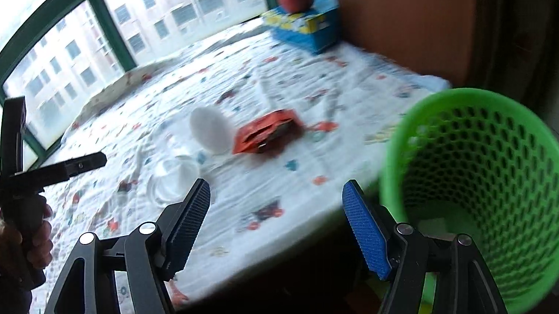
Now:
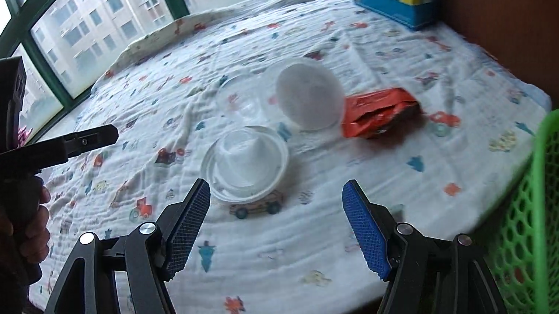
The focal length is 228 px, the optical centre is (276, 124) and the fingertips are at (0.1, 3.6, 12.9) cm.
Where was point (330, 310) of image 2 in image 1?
[227, 271]
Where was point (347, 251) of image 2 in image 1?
[238, 232]
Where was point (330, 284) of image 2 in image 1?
[228, 254]
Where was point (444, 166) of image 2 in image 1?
[314, 163]
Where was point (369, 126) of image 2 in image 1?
[251, 144]
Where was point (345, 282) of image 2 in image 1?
[237, 252]
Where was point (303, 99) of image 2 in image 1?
[207, 132]
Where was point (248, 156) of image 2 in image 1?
[175, 177]
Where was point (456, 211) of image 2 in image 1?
[322, 195]
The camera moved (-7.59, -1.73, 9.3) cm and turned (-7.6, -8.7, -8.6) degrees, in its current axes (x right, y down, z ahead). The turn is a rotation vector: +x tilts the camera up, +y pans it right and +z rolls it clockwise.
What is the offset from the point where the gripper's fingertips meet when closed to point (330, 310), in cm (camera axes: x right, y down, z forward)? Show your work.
Same point in image 1: (227, 271)
Lens distortion: too large to triangulate
Depth ≈ 11.6 cm
Right of the camera ≈ 3.8 cm
Down from the camera ≈ 13.1 cm
From the fingertips = (right, down, depth) - fingertips = (3.8, 13.1, 11.6) - (0.1, 3.6, 12.9) = (3.7, 9.5, -1.3) cm
Between the fingers? no
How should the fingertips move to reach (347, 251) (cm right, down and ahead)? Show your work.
Same point in image 1: (238, 232)
Lens distortion: too large to triangulate
Depth ≈ 15.1 cm
Right of the camera ≈ 5.5 cm
Down from the camera ≈ 10.0 cm
From the fingertips = (right, down, depth) - fingertips = (5.5, 10.0, 15.1) - (0.1, 3.6, 12.9) = (5.4, 6.4, 2.2) cm
Between the fingers? no
